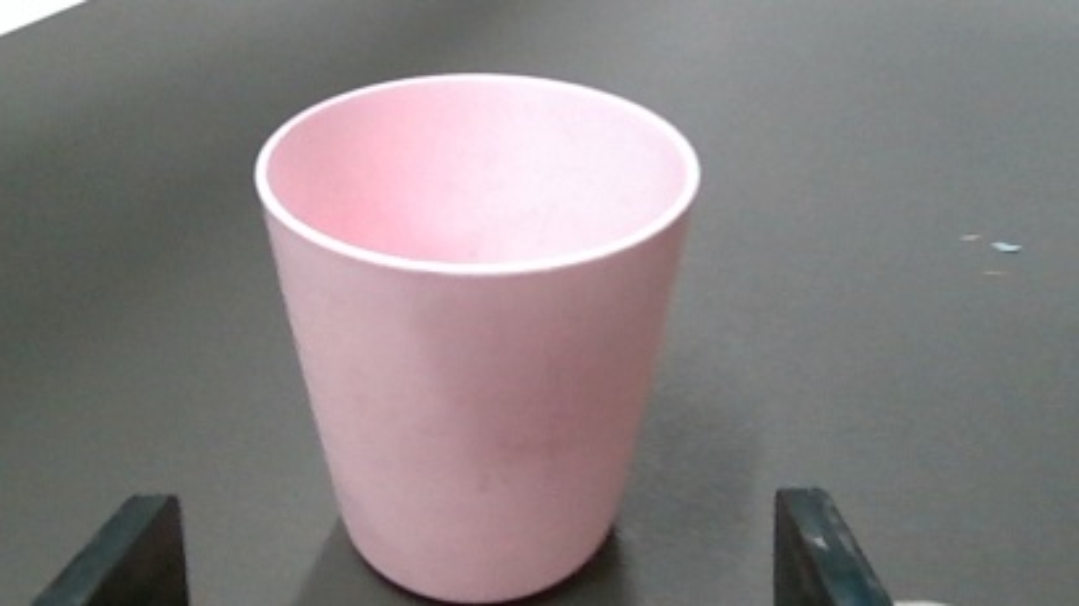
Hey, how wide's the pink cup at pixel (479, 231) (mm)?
roughly 63 millimetres
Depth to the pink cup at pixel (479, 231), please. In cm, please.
roughly 21.3 centimetres
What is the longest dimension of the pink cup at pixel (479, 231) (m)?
roughly 0.098 metres
